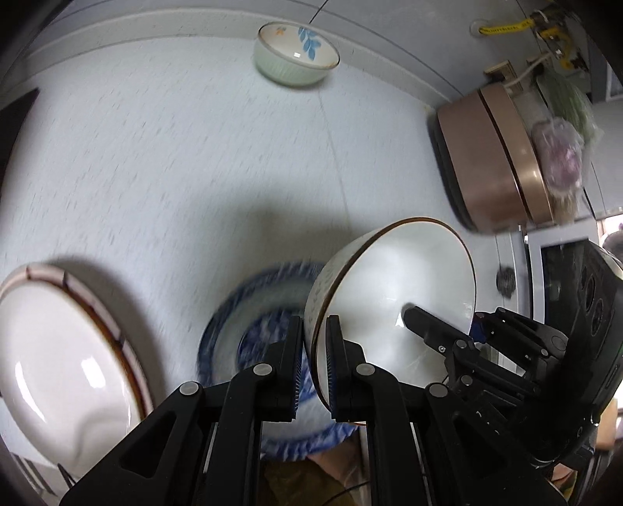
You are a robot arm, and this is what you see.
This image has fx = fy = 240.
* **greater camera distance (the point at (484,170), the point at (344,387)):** The point at (484,170).
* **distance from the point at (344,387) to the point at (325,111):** 30.6 centimetres.
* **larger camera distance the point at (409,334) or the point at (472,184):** The point at (472,184).
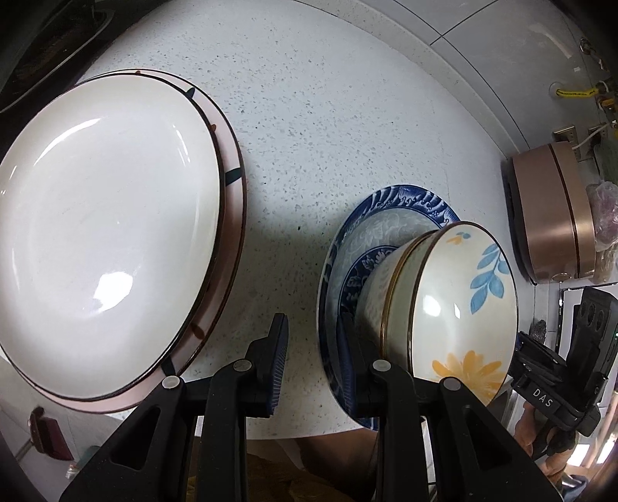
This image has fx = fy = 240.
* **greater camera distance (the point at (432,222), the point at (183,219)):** The point at (432,222).
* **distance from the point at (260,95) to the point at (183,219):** 12.4 centimetres.
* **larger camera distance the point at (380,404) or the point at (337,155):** The point at (337,155).
